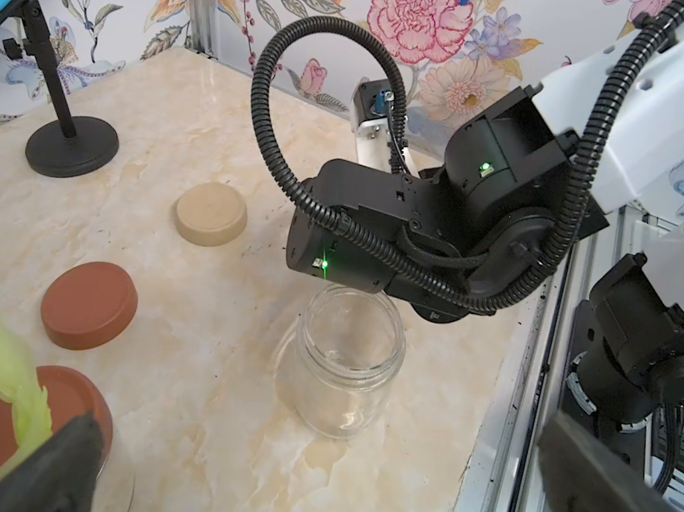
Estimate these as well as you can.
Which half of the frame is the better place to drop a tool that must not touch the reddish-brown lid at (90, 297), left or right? right
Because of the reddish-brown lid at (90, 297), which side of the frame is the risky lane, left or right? left
